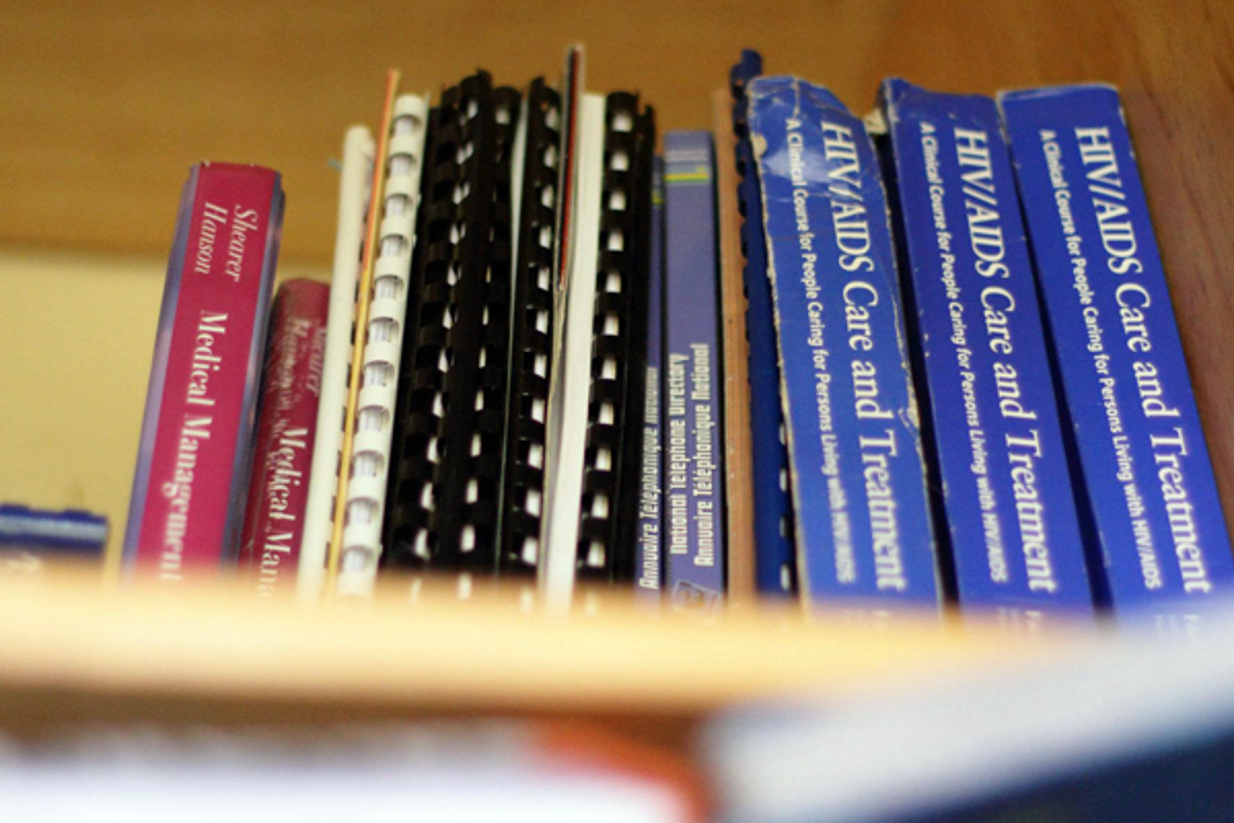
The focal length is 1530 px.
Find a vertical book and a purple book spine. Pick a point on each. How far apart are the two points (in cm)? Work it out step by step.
Vertical book: at (984, 361), depth ≈ 74.0 cm
Purple book spine: at (692, 379), depth ≈ 77.2 cm
Difference across the image ≈ 14.0 cm
Depth difference = 77.2 - 74.0 = 3.2 cm
Straight-line distance = √(difference across the image² + depth difference²) = √(14.0² + 3.2²) = 14.4 cm
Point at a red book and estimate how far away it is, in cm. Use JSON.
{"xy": [206, 373], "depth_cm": 73.4}
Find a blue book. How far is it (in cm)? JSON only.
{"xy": [764, 367], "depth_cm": 74.8}
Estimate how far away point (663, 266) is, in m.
0.814
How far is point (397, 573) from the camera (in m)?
0.691
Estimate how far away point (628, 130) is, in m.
0.817
